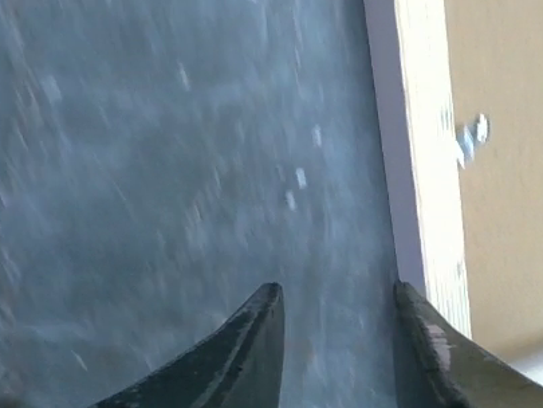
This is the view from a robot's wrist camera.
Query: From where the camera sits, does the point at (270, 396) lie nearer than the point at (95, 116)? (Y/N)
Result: Y
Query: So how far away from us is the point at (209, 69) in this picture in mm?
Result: 167
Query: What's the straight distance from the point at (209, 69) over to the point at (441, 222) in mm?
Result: 84
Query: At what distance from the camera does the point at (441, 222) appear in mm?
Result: 178
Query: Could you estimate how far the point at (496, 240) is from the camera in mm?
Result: 192
